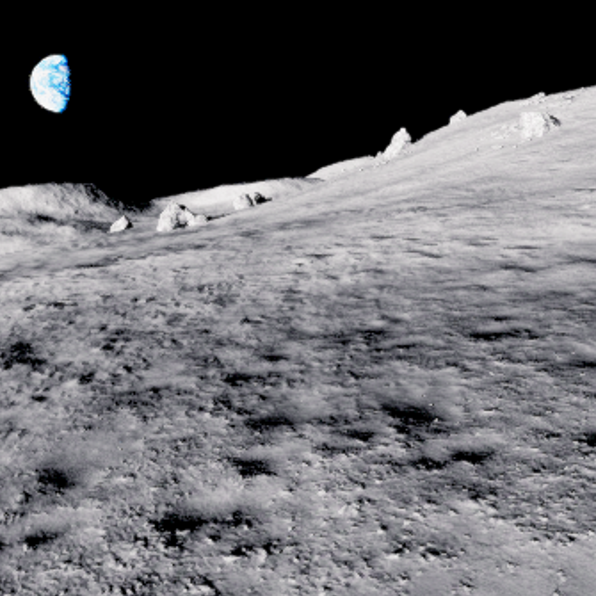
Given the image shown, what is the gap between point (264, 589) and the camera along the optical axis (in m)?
4.23

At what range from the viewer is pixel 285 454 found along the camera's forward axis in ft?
20.8

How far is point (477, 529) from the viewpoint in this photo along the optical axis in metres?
4.34

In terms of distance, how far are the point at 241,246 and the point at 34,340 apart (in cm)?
1567

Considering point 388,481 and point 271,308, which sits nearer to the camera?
point 388,481

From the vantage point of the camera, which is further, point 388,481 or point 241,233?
point 241,233

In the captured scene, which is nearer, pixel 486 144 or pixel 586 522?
pixel 586 522

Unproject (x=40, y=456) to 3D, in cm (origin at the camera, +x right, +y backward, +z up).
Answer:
(-322, -776, -200)

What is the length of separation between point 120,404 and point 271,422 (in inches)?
121

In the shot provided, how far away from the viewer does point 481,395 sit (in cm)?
683

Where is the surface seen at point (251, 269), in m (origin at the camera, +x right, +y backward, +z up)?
(-1.67, -22.26, 1.13)

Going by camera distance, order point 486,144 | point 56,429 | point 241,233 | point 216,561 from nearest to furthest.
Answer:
point 216,561, point 56,429, point 241,233, point 486,144

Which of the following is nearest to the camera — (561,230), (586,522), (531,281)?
(586,522)

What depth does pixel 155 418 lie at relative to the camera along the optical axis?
832cm

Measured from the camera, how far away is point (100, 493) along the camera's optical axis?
20.8 feet

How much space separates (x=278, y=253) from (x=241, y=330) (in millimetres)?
12335

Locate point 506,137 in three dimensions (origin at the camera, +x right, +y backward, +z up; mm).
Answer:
(19436, -50558, 14918)

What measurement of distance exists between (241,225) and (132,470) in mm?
46423

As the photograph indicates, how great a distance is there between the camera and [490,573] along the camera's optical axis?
3839mm

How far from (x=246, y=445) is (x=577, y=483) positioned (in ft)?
12.0

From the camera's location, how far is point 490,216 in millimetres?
22895

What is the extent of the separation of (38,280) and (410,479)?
108 ft

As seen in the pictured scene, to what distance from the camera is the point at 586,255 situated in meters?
13.8
